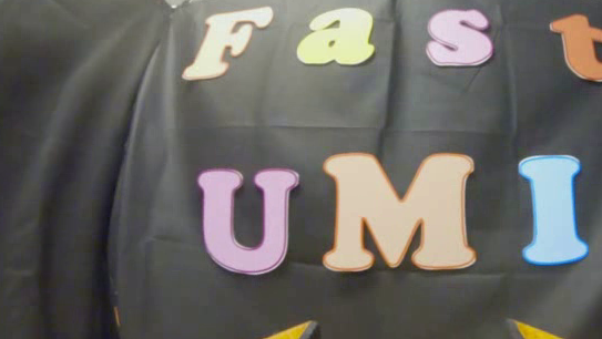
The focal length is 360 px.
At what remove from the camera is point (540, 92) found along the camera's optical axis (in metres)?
0.769

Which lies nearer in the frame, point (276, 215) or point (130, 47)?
point (276, 215)

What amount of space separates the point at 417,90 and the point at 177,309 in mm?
976

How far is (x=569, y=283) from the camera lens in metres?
0.604

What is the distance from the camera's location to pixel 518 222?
71.2cm

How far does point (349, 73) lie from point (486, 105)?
0.384 m

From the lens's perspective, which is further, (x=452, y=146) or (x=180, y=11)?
(x=180, y=11)

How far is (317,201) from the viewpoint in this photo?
2.949ft

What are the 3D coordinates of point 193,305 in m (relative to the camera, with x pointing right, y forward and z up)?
(-0.336, 0.952, -0.424)

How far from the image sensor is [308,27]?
1079 millimetres

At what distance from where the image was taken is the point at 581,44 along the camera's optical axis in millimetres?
764

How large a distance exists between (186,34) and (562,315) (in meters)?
1.534

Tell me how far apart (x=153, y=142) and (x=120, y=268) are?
18.09 inches

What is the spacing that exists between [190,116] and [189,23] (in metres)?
0.482

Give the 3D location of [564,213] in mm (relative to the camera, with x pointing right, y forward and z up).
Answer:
(586, 657, -113)

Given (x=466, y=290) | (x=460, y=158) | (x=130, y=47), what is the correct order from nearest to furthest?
(x=466, y=290) → (x=460, y=158) → (x=130, y=47)

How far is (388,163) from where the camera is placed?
0.866m

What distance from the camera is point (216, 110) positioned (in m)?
1.082

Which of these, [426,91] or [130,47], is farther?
[130,47]

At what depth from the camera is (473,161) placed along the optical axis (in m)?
0.791

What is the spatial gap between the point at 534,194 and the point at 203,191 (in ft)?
2.853

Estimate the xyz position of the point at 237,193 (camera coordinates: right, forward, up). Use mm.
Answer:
(-175, 983, -71)

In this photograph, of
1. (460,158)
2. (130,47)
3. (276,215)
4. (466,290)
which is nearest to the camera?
(466,290)
